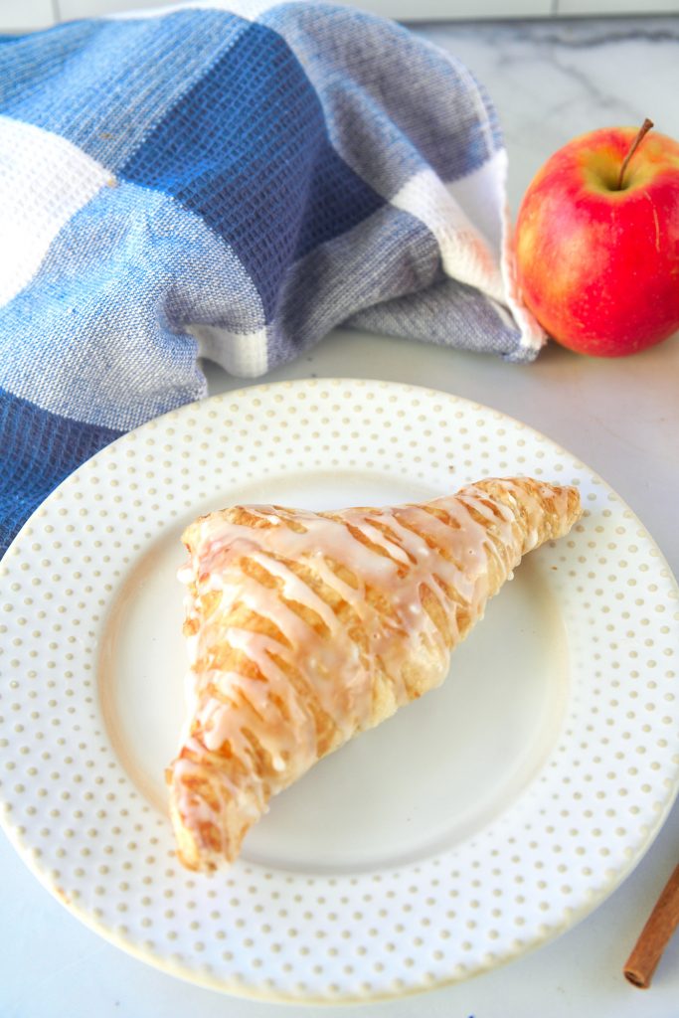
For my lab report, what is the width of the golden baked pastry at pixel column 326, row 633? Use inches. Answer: 3.0 in
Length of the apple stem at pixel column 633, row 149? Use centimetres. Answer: 2.7 cm
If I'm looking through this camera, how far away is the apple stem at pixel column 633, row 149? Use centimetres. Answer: 59.4 cm
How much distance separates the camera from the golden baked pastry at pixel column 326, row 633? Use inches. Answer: 19.3 in
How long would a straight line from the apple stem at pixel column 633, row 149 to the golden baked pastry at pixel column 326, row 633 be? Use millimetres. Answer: 218 mm
